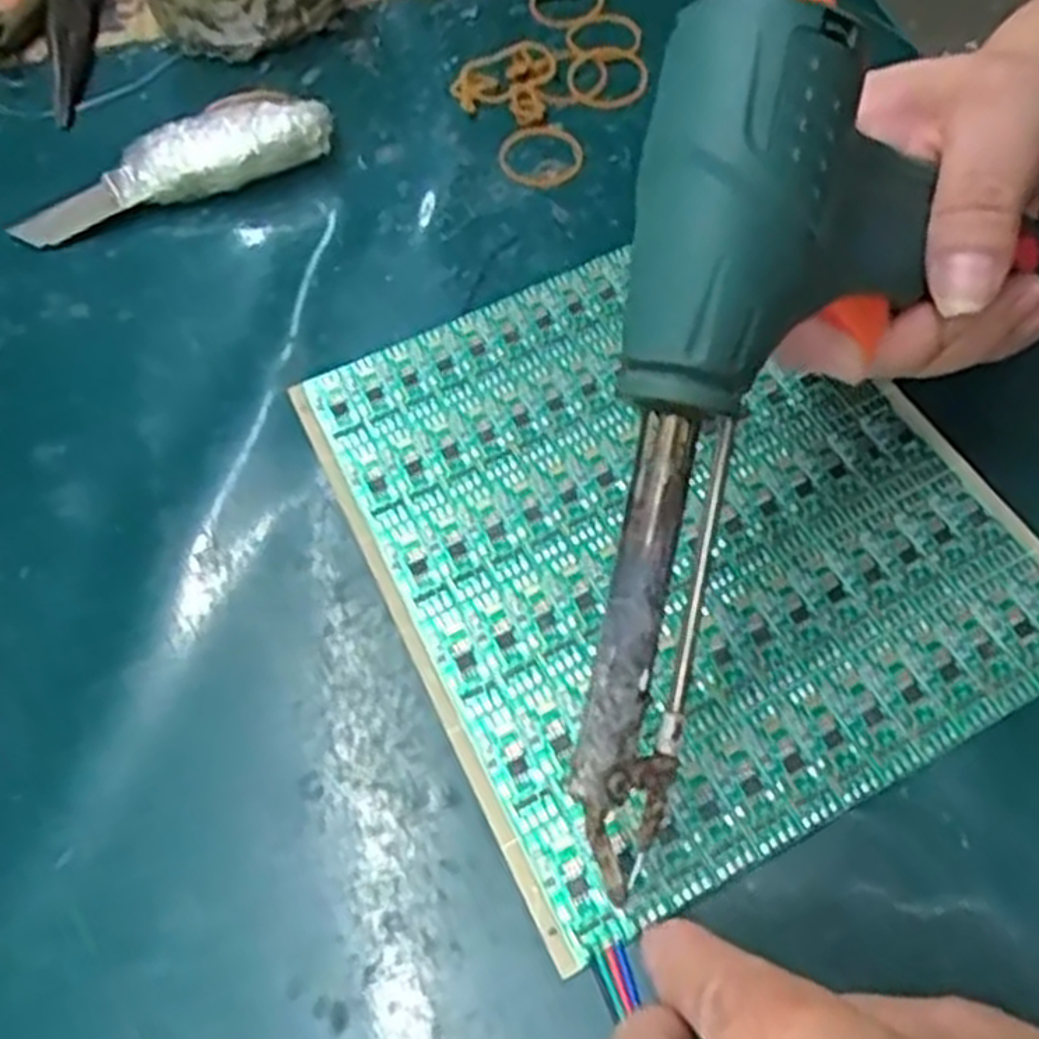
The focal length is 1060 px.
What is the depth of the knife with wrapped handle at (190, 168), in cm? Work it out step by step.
Edges: (7, 234), (331, 112)
Actual span ≈ 12.7 cm
Span in the image = sqrt((331 - 7)^2 + (234 - 112)^2) = 346 px
Distance from the camera = focal length * actual span / span in the image = 1060 * 12.7 / 346 = 38.9 cm
